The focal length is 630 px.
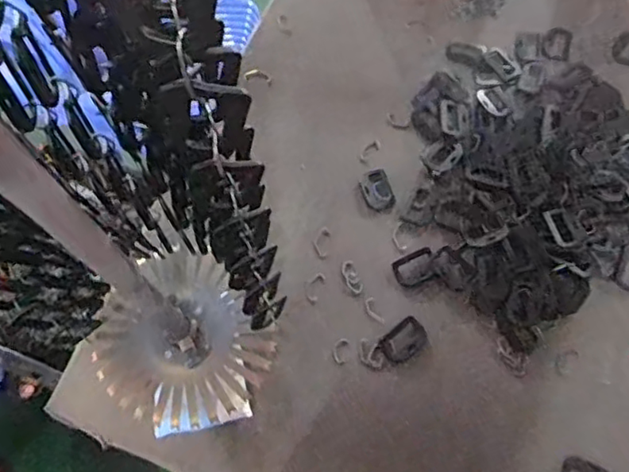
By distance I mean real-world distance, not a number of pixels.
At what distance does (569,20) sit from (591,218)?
0.35m

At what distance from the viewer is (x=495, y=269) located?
840mm

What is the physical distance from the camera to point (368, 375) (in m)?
0.80

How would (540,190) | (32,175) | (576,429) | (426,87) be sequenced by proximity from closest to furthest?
1. (32,175)
2. (576,429)
3. (540,190)
4. (426,87)

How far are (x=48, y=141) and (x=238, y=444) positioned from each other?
44.1cm

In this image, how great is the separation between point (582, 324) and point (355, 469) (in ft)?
1.12

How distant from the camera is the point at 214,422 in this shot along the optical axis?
715 mm

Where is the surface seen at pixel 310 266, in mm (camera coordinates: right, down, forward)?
(-5, 41, 851)

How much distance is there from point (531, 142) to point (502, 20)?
0.812 ft

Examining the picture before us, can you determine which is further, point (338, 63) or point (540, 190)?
point (338, 63)

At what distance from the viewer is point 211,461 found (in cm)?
75.4

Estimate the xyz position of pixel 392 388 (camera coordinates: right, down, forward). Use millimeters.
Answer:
(99, 193, 797)

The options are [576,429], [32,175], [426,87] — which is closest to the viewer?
[32,175]

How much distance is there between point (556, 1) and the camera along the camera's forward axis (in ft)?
3.31

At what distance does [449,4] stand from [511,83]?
182mm

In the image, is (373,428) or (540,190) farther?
(540,190)

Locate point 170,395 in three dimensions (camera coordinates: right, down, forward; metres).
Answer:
(-0.165, 0.182, 0.718)

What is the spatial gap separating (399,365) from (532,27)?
0.60m

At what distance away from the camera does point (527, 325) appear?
812 millimetres

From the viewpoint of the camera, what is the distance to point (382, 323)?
0.82m

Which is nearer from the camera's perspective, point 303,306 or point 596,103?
point 303,306

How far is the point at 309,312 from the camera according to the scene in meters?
0.83

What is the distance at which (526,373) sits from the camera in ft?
2.60
